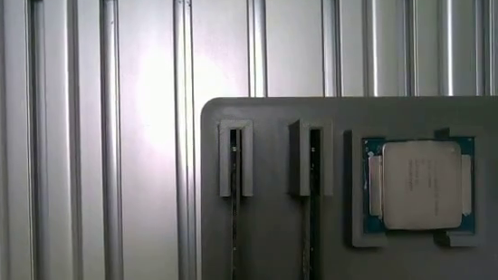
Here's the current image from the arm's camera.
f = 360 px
Operator: How far into the scene is the ribbed bench near x=36, y=190, counting from the camera?
Robot: About 19.3 cm.
Operator: Looking at the square silver processor near x=419, y=184, how wide is it?
Robot: About 3.8 cm.
